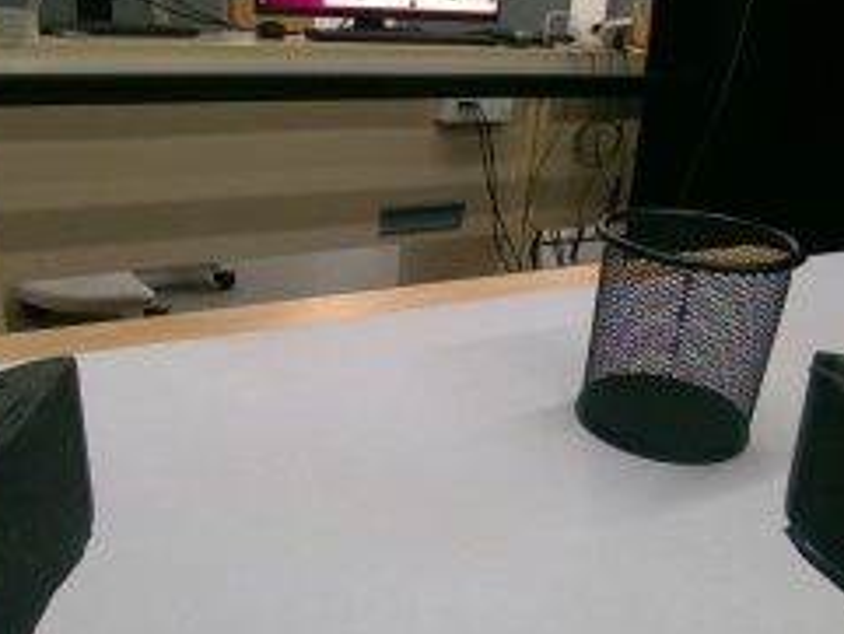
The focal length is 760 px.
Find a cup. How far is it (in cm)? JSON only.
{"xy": [695, 264], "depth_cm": 31.0}
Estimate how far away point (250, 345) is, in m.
0.459
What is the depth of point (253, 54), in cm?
140.5
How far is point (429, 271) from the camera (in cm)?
212.3
